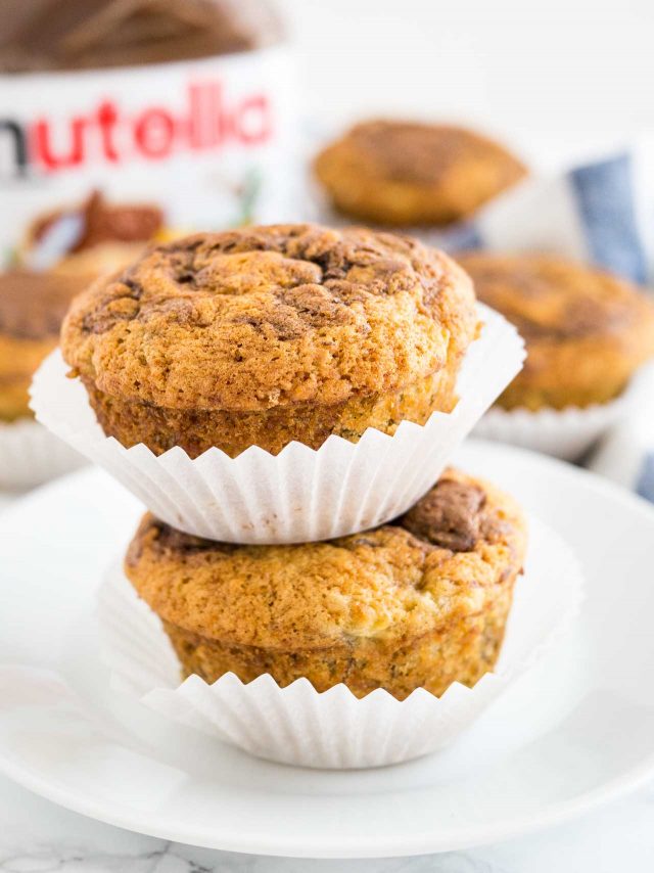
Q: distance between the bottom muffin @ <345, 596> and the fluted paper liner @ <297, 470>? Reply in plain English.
Straight line: 0.023 m.
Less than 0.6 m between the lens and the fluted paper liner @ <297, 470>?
yes
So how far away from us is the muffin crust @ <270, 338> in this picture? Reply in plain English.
It's 0.290 m away.
